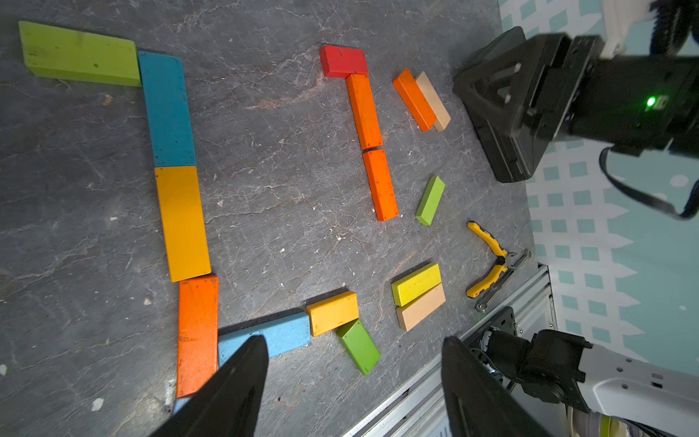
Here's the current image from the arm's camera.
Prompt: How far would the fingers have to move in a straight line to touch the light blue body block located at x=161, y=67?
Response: Around 25.5 centimetres

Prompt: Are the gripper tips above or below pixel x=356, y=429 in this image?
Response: Above

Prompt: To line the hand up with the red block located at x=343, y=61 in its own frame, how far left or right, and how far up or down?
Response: 1.1 centimetres to the left / 10.8 centimetres up

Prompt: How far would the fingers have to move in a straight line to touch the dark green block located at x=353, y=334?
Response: Around 21.1 centimetres

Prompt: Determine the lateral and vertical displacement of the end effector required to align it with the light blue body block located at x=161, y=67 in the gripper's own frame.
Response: 16.1 centimetres to the left / 9.7 centimetres up

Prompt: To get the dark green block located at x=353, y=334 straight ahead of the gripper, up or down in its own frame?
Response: Down

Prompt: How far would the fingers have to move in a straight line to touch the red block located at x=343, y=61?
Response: Around 31.1 centimetres

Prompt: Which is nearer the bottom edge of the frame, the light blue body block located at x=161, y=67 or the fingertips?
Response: The fingertips

